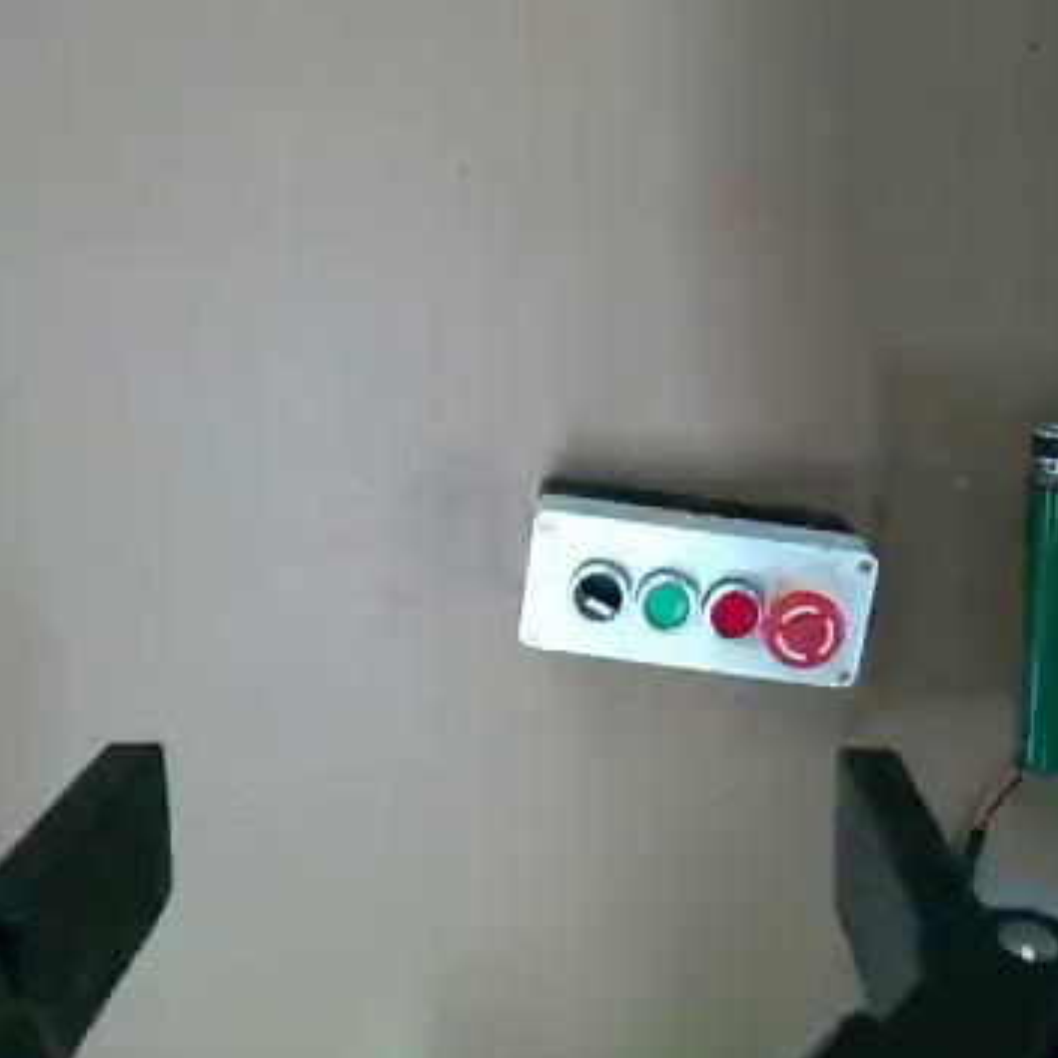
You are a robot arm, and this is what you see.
- width across the red button at column 810, row 627: 0.04m
- the red button at column 810, row 627 z distance from camera: 0.55m
